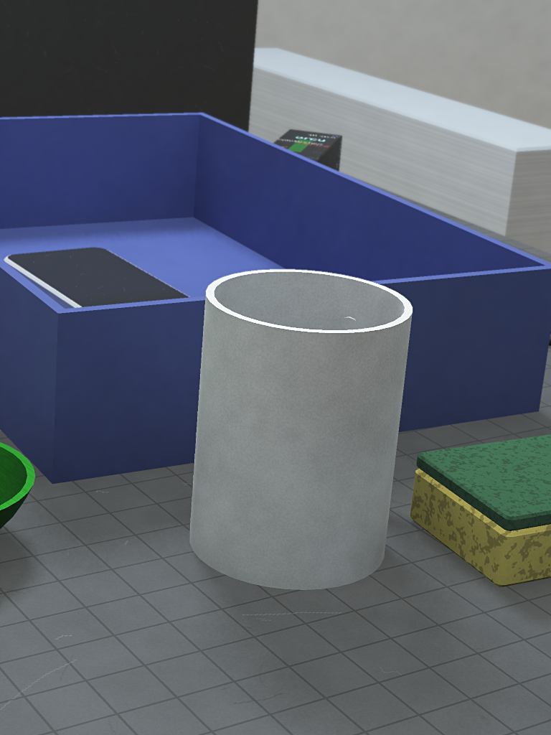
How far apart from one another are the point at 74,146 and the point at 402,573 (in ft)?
1.653

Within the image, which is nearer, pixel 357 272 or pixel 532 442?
pixel 532 442

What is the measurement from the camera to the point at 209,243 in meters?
1.003

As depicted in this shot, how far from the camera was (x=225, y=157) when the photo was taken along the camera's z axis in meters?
1.015

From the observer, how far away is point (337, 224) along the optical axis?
2.962ft

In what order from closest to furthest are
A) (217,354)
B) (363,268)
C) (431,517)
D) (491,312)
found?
(217,354), (431,517), (491,312), (363,268)

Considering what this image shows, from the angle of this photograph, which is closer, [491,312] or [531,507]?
[531,507]

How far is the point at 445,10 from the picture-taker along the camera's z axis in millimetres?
4168

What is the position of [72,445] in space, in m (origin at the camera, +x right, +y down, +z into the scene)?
(-0.084, 0.032, 0.638)

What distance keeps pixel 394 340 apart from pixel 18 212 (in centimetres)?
50.2

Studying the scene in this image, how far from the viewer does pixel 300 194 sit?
36.83 inches

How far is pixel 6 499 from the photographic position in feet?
1.938

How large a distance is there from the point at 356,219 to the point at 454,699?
1.400ft

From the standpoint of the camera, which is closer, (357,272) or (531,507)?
(531,507)

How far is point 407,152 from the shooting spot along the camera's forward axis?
6.950 ft

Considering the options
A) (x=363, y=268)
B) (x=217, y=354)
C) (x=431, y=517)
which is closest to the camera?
(x=217, y=354)

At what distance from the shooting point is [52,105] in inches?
49.94

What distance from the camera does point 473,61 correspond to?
13.844ft

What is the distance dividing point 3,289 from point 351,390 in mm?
193

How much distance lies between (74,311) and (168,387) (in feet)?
0.191

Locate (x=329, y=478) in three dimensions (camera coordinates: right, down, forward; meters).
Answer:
(0.020, 0.040, 0.555)

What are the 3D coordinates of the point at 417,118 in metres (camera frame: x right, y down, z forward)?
(0.195, -0.341, 2.093)

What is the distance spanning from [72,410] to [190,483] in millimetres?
60
